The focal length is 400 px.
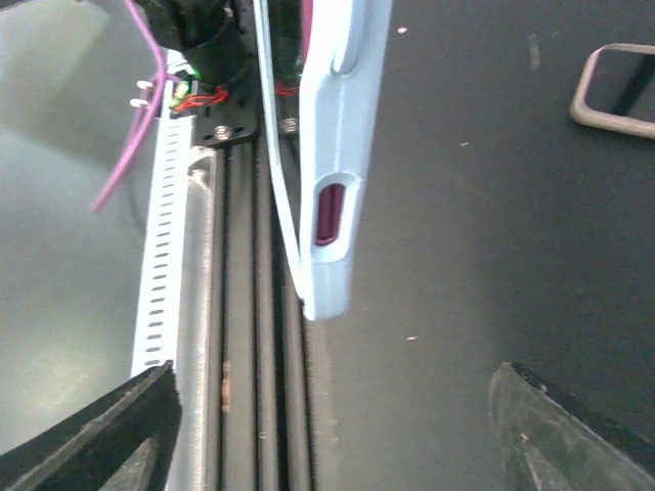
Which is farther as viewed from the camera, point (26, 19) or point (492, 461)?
point (26, 19)

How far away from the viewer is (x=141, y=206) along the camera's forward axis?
411 millimetres

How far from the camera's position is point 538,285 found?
28.6 cm

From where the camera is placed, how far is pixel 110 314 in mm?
370

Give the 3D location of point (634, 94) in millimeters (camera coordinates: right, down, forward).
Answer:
(243, -119, 310)

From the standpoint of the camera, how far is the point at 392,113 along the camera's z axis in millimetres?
377

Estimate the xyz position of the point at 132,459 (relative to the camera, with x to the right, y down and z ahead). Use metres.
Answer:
(-0.037, 0.041, 0.077)

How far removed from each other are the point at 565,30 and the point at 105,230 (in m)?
0.48

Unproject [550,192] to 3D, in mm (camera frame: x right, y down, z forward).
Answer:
(177, -42, 310)

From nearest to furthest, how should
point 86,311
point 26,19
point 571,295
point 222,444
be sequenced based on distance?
point 571,295 < point 222,444 < point 86,311 < point 26,19

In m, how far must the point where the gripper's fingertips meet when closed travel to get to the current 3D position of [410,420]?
0.21

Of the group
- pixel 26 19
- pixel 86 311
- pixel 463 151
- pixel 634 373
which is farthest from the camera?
pixel 26 19

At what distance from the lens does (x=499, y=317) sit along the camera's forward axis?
285mm

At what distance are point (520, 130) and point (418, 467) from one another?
276mm

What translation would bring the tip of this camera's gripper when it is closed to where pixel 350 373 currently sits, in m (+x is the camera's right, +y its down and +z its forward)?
(0.017, 0.061, 0.201)

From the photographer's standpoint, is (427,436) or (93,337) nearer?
(427,436)

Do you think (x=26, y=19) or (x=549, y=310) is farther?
(x=26, y=19)

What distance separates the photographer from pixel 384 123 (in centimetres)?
37.5

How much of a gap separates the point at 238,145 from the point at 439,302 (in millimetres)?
249

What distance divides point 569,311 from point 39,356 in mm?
452

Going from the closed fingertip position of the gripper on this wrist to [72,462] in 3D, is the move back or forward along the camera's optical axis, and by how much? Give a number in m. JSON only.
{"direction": "back", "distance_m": 0.038}

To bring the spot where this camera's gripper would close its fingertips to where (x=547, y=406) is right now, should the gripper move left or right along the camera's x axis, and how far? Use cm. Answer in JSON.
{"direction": "right", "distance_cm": 3.8}

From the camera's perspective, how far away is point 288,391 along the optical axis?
0.30 metres

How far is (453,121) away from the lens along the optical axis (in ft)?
1.17

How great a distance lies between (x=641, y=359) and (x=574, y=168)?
0.15m

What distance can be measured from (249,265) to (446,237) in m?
0.17

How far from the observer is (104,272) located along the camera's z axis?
0.39m
